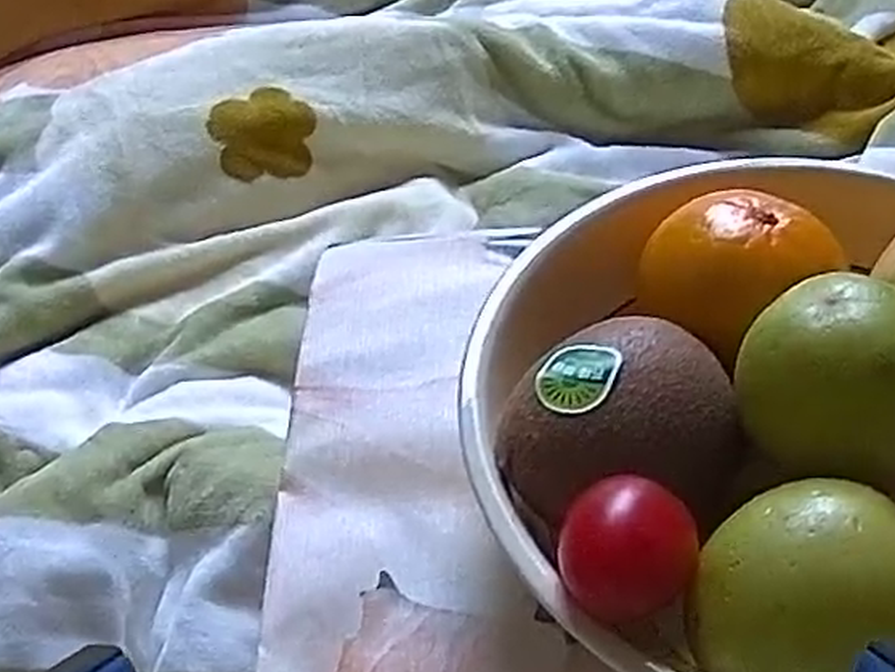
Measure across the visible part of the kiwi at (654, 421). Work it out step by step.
True size ≈ 5.4 cm
Opposite edges: (501, 418), (738, 423)
Size in pixels = √((738 − 501)² + (423 − 418)²) = 237 px
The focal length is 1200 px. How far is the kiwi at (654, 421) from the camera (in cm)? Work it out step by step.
Depth = focal length × true size ÷ size in pixels = 1200 × 5.4 ÷ 237 = 27.3 cm
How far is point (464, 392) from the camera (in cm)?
28.7
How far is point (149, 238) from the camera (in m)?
0.650
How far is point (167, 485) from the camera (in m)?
0.525
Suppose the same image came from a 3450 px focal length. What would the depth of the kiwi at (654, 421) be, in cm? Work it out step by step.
Depth = focal length × true size ÷ size in pixels = 3450 × 5.4 ÷ 237 = 78.6 cm
